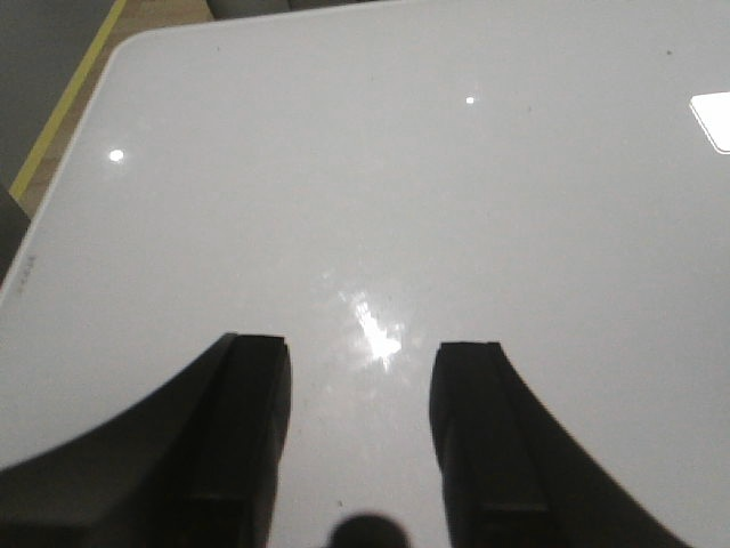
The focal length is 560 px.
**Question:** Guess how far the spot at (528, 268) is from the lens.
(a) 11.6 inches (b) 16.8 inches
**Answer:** b

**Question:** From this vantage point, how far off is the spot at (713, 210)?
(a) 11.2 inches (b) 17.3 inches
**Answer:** b

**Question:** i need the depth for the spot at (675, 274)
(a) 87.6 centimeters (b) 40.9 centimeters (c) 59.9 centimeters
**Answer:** b

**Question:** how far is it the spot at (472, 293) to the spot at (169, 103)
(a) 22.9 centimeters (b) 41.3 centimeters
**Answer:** b

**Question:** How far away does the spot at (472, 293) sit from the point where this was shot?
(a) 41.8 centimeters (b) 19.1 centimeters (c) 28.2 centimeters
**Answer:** a

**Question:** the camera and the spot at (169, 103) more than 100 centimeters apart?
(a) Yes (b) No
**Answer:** b

